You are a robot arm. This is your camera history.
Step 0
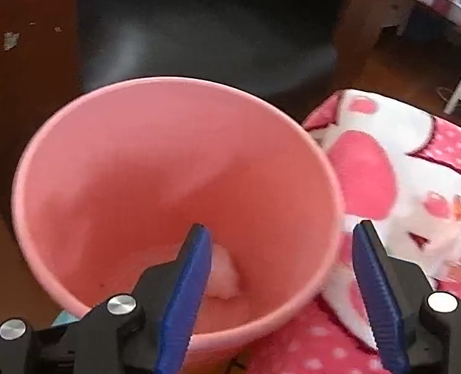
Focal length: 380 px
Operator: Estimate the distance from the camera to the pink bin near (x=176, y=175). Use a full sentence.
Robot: The pink bin near (x=176, y=175) has a depth from the camera of 38.6 cm.
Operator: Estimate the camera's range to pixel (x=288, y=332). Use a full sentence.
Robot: The camera sees pixel (x=288, y=332) at a depth of 22.6 cm.
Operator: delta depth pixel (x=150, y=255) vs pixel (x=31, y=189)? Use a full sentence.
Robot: Subtracting the depth of pixel (x=31, y=189) from that of pixel (x=150, y=255) gives 19.5 cm.
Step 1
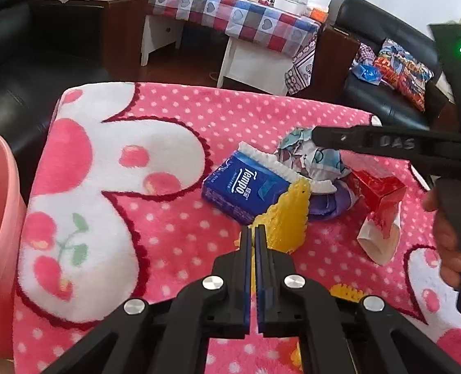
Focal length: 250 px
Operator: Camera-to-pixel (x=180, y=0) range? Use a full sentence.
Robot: The range from the camera to pixel (x=180, y=0) is 101.5 cm.
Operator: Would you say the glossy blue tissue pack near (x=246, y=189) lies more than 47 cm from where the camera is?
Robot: No
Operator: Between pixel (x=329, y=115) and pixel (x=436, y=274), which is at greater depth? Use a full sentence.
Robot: Of pixel (x=329, y=115) and pixel (x=436, y=274), the more distant from the viewpoint is pixel (x=329, y=115).
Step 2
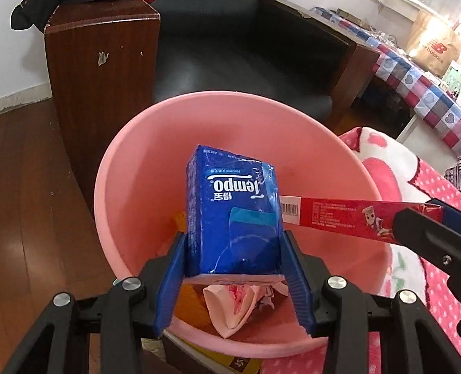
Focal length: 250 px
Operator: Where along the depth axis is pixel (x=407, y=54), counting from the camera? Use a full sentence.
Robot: The distance from the camera to pixel (x=407, y=54) is 110.0 cm.
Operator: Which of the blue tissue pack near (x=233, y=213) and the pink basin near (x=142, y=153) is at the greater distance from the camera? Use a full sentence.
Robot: Of the blue tissue pack near (x=233, y=213) and the pink basin near (x=142, y=153), the one sitting further away is the pink basin.
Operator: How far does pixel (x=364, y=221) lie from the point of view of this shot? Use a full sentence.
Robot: Seen from the camera, pixel (x=364, y=221) lies at a depth of 12.9 cm.
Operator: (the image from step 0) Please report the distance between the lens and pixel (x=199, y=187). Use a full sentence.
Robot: Relative to the camera, pixel (x=199, y=187) sits at a depth of 39.7 cm.
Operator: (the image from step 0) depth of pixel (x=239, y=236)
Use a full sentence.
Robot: Relative to the camera, pixel (x=239, y=236) sits at a depth of 39.8 cm.
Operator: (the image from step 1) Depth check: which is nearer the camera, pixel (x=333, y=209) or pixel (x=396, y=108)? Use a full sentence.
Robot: The nearer to the camera, of pixel (x=333, y=209) and pixel (x=396, y=108), is pixel (x=333, y=209).
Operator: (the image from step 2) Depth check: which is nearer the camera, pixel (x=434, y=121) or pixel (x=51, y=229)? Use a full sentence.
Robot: Out of pixel (x=434, y=121) and pixel (x=51, y=229), closest to the camera is pixel (x=51, y=229).
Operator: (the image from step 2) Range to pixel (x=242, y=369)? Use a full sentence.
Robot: Seen from the camera, pixel (x=242, y=369) lies at a depth of 27.2 cm.
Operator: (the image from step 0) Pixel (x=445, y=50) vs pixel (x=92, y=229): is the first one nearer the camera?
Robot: No
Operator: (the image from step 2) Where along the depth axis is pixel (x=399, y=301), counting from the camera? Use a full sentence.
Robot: From where the picture was taken, pixel (x=399, y=301) is about 6.3 cm away.
